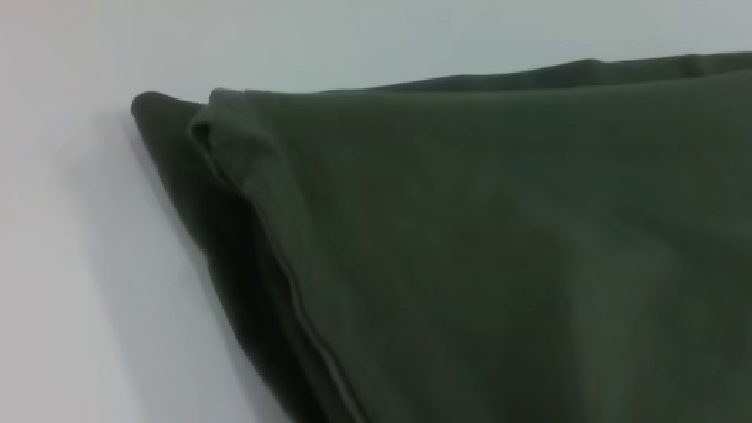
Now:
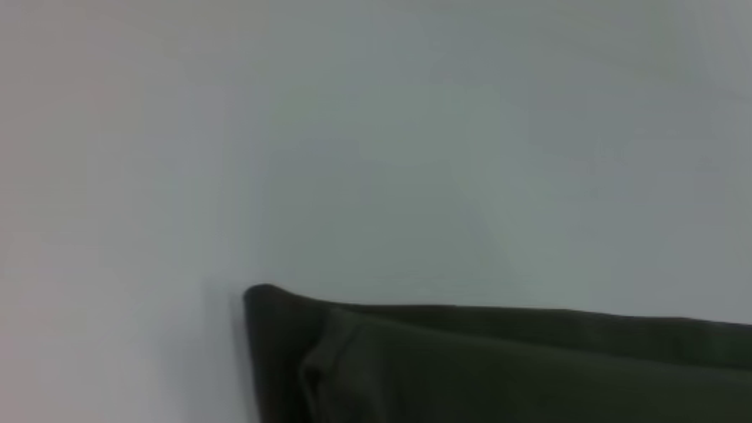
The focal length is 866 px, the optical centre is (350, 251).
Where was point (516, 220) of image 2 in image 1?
[371, 61]
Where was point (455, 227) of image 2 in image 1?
[309, 81]
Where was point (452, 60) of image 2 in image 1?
out of view
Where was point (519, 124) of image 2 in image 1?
out of view
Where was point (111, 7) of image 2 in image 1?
out of view
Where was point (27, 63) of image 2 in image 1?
out of view
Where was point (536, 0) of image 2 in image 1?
out of view
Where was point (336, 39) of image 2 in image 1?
out of view
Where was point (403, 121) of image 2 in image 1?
out of view
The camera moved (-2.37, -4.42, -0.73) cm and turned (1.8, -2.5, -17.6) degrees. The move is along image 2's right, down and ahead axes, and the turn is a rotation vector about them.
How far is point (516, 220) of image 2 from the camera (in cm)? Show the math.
Same point in image 1: (371, 61)
Lens distortion: small
Corrected for the turn = (371, 61) rotated by (-1.8, 2.5, 17.6) degrees = (460, 109)
Disparity in y = 109 - 220 = -111 px
Pixels from centre = 109 - 251 = -142 px
Depth = (focal length · move down - pixels from centre · move ahead) / disparity = (866 · (-4.42) - (-142) · (-0.73)) / (-111) = (-3827.72 - 103.66) / (-111) = -3931.38 / (-111) = 35.4 cm
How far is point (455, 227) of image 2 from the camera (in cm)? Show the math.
Same point in image 1: (309, 81)
Lens distortion: small
Corrected for the turn = (309, 81) rotated by (-1.8, 2.5, 17.6) degrees = (395, 110)
Disparity in y = 110 - 227 = -117 px
Pixels from centre = 110 - 251 = -141 px
Depth = (focal length · move down - pixels from centre · move ahead) / disparity = (866 · (-4.42) - (-141) · (-0.73)) / (-117) = (-3827.72 - 102.93) / (-117) = -3930.65 / (-117) = 33.6 cm
